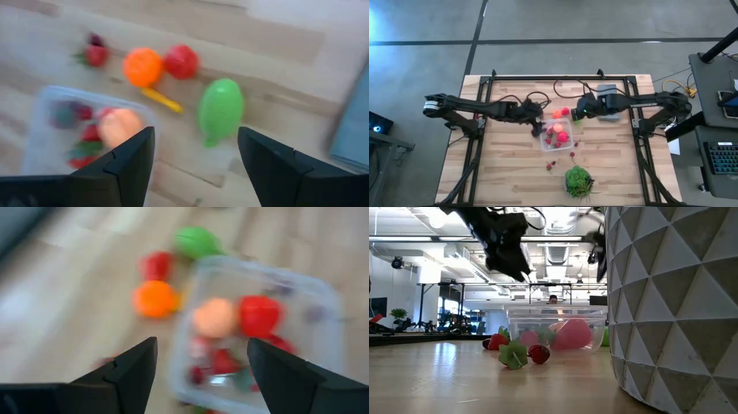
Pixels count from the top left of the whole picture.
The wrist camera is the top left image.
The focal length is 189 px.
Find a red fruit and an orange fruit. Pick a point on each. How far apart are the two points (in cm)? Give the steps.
Red fruit: pixel (181, 61), depth ≈ 21.8 cm
Orange fruit: pixel (143, 65), depth ≈ 23.5 cm
Difference in the image plane ≈ 4.8 cm
Depth difference = 23.5 - 21.8 = 1.7 cm
Straight-line distance = √(difference in the image plane² + depth difference²) = √(4.8² + 1.7²) = 5.1 cm
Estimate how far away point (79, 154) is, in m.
0.258
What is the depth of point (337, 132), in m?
0.200
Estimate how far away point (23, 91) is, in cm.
33.6
